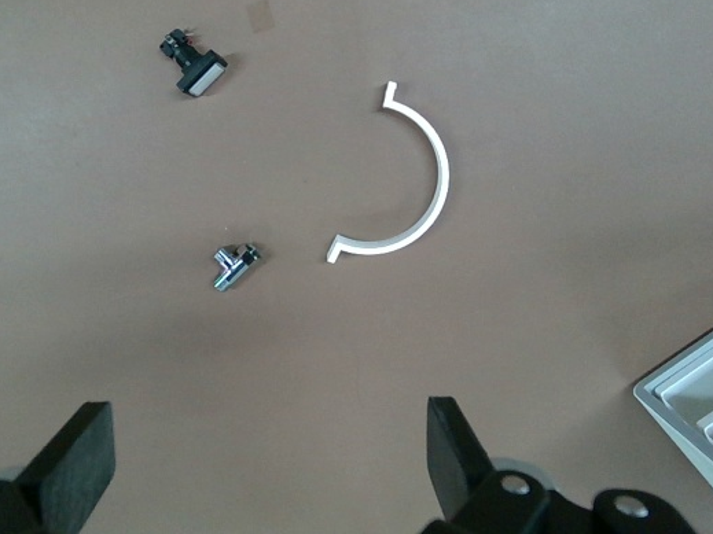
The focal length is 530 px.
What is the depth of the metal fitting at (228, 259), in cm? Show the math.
Physical size ≈ 3.5 cm
Edges: (218, 249), (241, 273)
Size in the image = √((241 − 218)² + (273 − 249)²) = 33 px
Distance from the camera = focal length × physical size ÷ size in the image = 530 × 3.5 ÷ 33 = 56.2 cm
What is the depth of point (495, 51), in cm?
53.0
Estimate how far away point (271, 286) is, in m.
0.584
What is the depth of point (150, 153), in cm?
56.9
